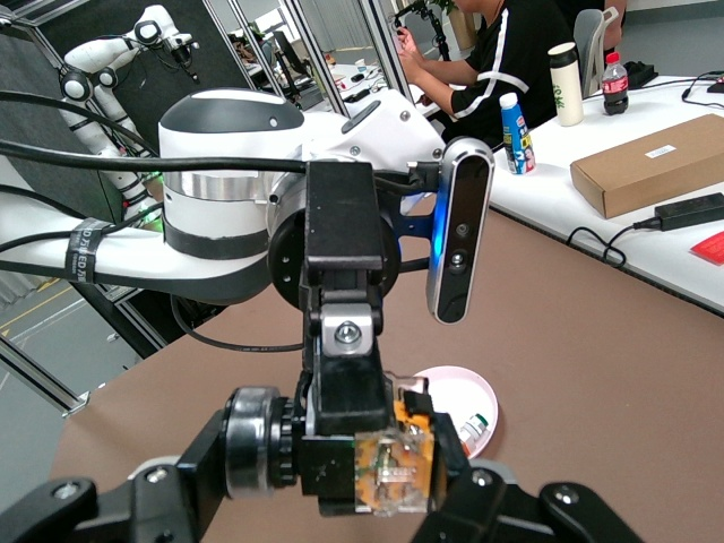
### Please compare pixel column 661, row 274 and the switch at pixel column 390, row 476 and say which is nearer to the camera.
switch at pixel column 390, row 476

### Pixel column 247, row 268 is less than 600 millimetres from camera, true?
Yes

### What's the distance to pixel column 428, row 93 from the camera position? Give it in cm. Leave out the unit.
168

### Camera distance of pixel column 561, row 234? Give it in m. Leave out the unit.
0.92

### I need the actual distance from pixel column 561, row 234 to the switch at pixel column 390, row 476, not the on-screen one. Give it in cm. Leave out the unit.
90

